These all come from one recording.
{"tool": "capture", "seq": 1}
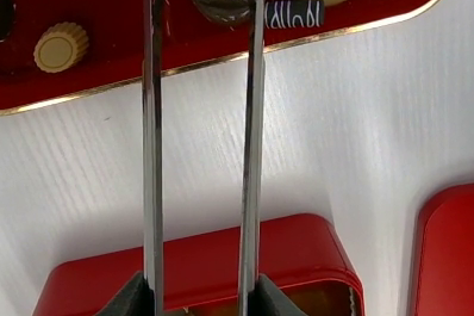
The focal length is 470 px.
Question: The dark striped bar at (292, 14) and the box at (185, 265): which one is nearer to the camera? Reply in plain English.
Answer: The dark striped bar is closer.

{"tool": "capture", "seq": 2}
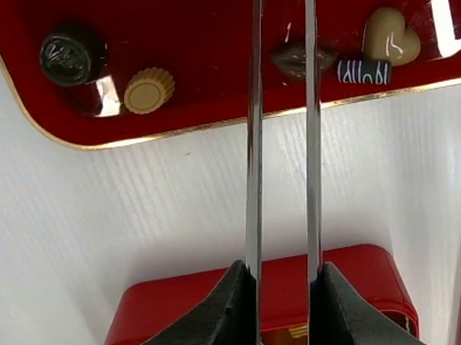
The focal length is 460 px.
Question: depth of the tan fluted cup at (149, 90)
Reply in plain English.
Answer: Around 21.7 centimetres.

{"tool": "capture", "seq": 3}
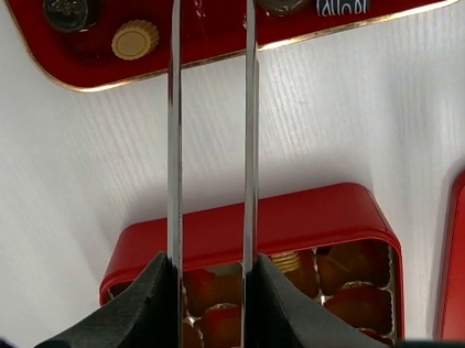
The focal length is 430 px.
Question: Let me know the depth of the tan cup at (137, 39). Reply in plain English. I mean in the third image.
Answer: 22.2 centimetres or so.

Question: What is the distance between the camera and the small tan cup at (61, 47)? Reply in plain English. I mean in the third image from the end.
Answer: I'd estimate 20.4 centimetres.

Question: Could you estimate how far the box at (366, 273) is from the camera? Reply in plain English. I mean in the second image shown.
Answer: The camera is 26.7 centimetres from the box at (366, 273).

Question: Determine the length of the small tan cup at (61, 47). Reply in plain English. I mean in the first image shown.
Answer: 2.6 centimetres, roughly.

